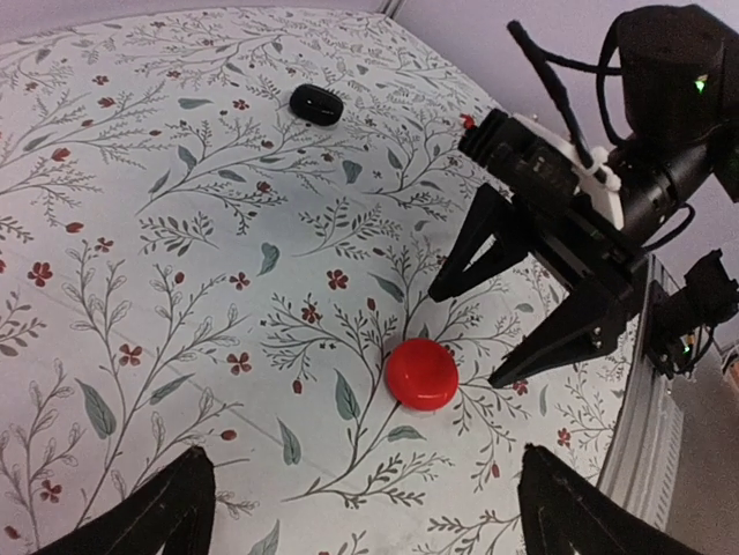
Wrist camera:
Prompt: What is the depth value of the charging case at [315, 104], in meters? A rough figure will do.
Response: 0.35

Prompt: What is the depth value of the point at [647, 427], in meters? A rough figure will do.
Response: 0.34

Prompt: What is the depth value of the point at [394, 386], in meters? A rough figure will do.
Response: 0.23

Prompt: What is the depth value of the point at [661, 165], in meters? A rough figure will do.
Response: 0.18

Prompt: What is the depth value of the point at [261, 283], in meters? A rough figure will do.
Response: 0.25

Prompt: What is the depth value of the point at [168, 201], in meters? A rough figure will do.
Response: 0.25

